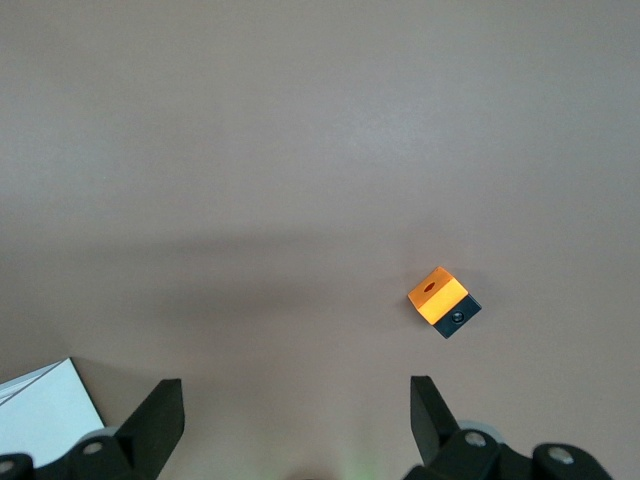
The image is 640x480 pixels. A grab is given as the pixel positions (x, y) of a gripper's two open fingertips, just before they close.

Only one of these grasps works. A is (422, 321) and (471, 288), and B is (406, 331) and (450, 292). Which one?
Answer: A

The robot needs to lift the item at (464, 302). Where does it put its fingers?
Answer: [[421, 321], [466, 282]]

